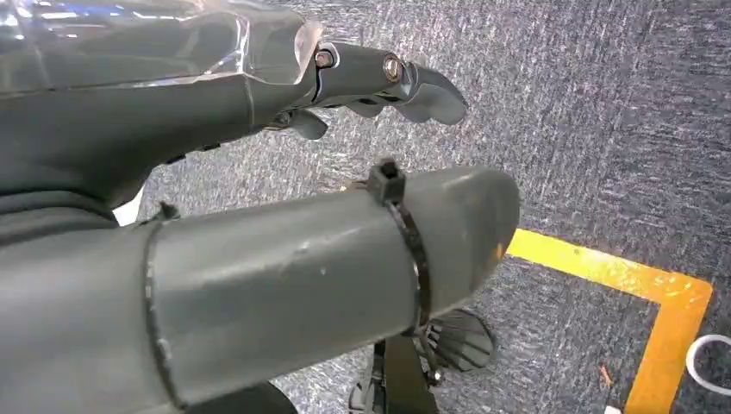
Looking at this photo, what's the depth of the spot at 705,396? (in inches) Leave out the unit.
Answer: 14.8
